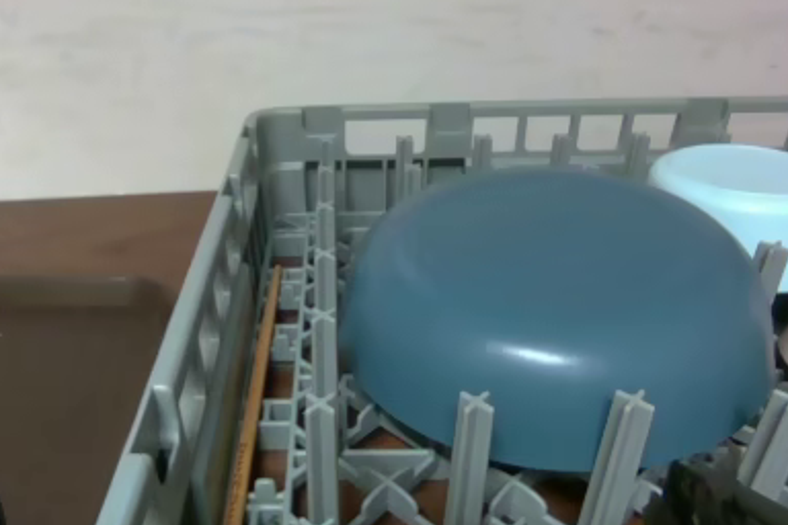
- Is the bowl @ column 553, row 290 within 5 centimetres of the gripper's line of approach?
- No.
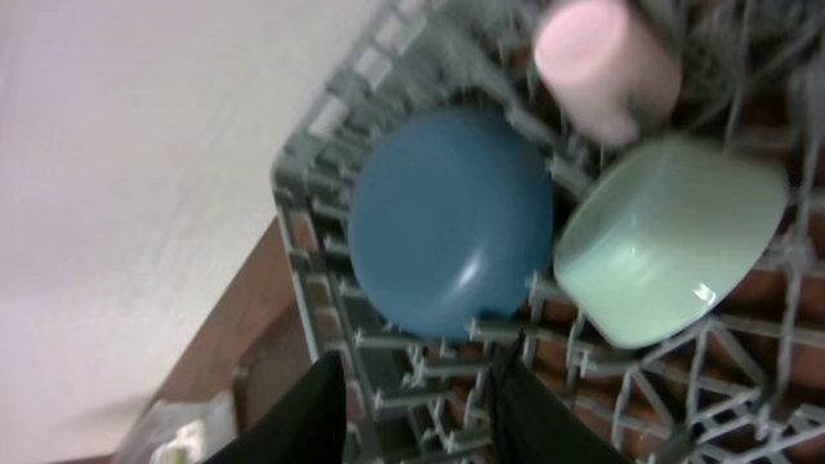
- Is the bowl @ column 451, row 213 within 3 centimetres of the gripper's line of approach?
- No.
